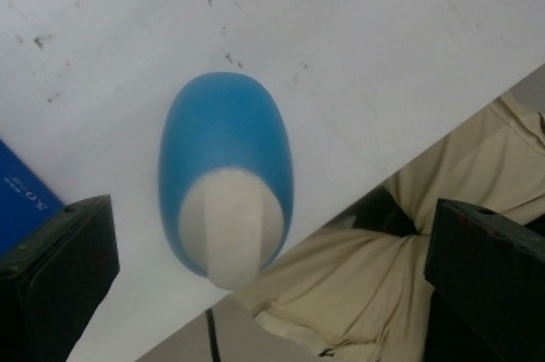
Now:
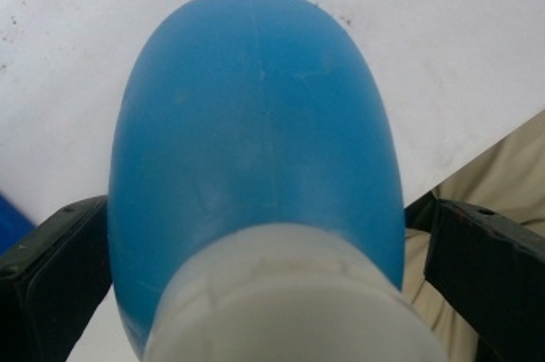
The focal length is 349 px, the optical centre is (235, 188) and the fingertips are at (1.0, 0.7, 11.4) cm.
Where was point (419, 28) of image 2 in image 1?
[356, 71]
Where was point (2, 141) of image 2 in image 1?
[51, 148]
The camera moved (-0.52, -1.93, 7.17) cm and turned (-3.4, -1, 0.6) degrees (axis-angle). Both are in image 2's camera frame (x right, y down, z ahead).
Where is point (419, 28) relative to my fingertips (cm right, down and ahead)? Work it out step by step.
In image 1: (356, 71)
Lens distortion: small
Without the rotation = (356, 71) rotated by (3.4, 1, -0.6) degrees = (364, 45)
Disparity in x = 364 − 419 = -55 px
Pixels from centre = 364 − 235 = 129 px
Depth = (focal length × move right − pixels from centre × move ahead) ÷ disparity = (349 × (-0.52) − 129 × 7.17) ÷ (-55) = (-181.48 − 924.93) ÷ (-55) = -1106.41 ÷ (-55) = 20.1 cm
Right of the camera = (x − centre x) × depth ÷ focal length = (419 − 235) × 20.1 ÷ 349 = 10.6 cm
Down from the camera = (y − centre y) × depth ÷ focal length = (28 − 188) × 20.1 ÷ 349 = -9.2 cm
Offset = (right, down, depth) − fingertips = (10.6, -9.2, 20.1) − (1.0, 0.7, 11.4) = (9.6, -9.9, 8.7) cm
If I closed now, would that point be between the fingertips? no
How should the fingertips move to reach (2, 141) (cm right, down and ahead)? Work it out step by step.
In image 1: (51, 148)
Lens distortion: small
Without the rotation = (51, 148) rotated by (3.4, 1, -0.6) degrees = (57, 129)
Disparity in x = 57 − 2 = 55 px
Pixels from centre = 57 − 235 = -178 px
Depth = (focal length × move right − pixels from centre × move ahead) ÷ disparity = (349 × (-0.52) − (-178) × 7.17) ÷ 55 = (-181.48 − (-1276.26)) ÷ 55 = 1094.78 ÷ 55 = 19.9 cm
Right of the camera = (x − centre x) × depth ÷ focal length = (2 − 235) × 19.9 ÷ 349 = -13.3 cm
Down from the camera = (y − centre y) × depth ÷ focal length = (141 − 188) × 19.9 ÷ 349 = -2.7 cm
Offset = (right, down, depth) − fingertips = (-13.3, -2.7, 19.9) − (1.0, 0.7, 11.4) = (-14.3, -3.4, 8.5) cm
If I closed now, would that point be between the fingertips? no
